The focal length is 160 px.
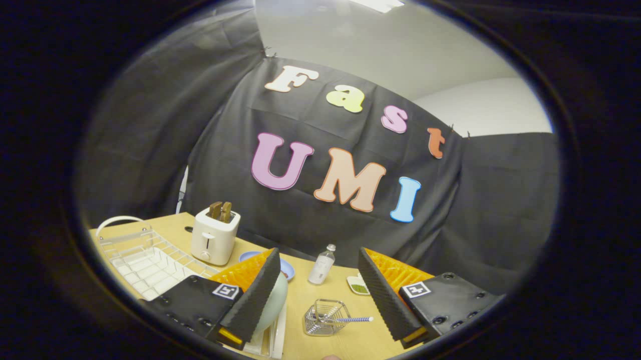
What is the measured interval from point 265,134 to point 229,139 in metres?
0.24

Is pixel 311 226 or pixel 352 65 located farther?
pixel 352 65

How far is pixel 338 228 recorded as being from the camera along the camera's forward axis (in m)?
0.89

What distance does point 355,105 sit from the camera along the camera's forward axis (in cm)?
100.7

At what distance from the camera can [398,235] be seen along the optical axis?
89.8cm

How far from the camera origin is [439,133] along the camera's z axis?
109.6cm

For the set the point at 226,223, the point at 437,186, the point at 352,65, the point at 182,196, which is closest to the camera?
the point at 226,223

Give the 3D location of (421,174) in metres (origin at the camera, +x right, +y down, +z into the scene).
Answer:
(0.692, -0.096, 1.011)

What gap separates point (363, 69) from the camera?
1715 millimetres

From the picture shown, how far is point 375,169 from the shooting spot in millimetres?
959

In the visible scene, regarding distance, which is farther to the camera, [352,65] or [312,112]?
[352,65]

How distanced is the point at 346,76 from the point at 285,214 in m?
1.27

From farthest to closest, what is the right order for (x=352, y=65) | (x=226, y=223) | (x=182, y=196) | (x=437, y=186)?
(x=352, y=65) → (x=437, y=186) → (x=182, y=196) → (x=226, y=223)

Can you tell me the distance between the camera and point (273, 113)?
907 mm

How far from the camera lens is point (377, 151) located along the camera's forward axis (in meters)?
0.98

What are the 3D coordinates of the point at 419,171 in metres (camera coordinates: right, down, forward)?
(0.681, -0.125, 1.015)

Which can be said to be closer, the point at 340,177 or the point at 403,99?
the point at 340,177

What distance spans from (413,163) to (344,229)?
0.70 metres

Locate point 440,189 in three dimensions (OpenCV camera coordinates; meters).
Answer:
(0.862, 0.027, 0.983)

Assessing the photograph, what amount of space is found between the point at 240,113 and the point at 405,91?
263.8 centimetres

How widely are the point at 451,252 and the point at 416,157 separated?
82.5 centimetres

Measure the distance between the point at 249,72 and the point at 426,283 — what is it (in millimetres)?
1509

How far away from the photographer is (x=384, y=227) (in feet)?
2.98
